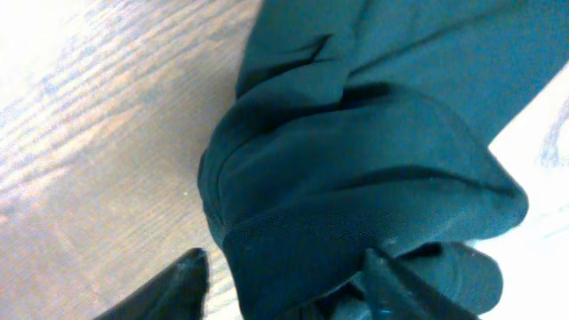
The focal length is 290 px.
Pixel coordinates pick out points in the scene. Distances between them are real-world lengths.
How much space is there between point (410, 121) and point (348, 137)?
0.052m

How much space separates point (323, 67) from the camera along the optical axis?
0.686ft

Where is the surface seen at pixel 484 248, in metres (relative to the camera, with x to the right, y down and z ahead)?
(0.142, 0.063, 0.204)

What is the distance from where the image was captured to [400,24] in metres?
0.208

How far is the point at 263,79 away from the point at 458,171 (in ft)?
0.485

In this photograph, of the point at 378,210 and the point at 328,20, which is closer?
the point at 378,210

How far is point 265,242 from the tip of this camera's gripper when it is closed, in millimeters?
12

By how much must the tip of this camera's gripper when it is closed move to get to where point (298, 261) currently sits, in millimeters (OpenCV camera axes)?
(5, 1, 5)

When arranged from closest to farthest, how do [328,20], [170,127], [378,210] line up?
[378,210], [328,20], [170,127]

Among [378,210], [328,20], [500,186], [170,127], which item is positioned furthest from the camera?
[170,127]

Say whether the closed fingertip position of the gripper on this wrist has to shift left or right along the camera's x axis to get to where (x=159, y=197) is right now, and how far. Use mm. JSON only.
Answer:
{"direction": "left", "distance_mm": 103}

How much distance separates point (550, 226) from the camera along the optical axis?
20.0 cm

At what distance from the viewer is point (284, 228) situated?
0.349 ft

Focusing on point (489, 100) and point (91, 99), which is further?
point (91, 99)

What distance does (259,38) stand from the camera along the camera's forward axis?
0.233 metres

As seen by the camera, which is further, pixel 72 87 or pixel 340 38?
pixel 72 87

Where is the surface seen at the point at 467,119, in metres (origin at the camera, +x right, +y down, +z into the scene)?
(0.127, -0.029, 0.202)

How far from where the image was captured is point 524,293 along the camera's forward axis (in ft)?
0.652

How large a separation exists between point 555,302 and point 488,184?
98mm

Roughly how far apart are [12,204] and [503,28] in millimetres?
420

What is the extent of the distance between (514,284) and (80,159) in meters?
0.352

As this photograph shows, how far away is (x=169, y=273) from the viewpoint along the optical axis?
0.073 m

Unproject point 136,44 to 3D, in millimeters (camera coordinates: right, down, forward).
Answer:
(-130, -101, 249)

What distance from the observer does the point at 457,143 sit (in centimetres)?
19.1

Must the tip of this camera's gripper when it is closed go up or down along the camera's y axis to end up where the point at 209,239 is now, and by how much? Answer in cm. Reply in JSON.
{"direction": "down", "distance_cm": 2.9}

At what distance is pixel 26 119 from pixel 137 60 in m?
0.117

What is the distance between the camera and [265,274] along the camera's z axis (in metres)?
0.100
